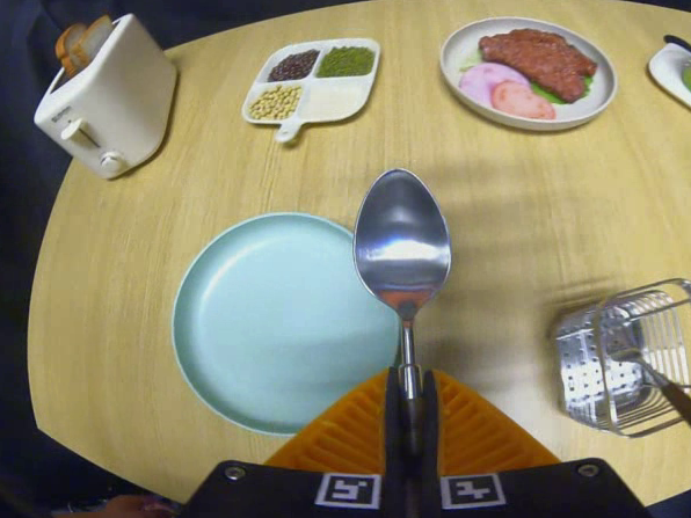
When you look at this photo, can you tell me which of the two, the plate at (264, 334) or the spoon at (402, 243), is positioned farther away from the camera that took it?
The plate
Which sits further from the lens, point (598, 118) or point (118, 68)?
Point (118, 68)
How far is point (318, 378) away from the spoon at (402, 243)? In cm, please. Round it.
20 cm
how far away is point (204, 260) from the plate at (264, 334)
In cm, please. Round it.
10 cm
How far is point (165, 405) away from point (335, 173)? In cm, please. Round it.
34 cm
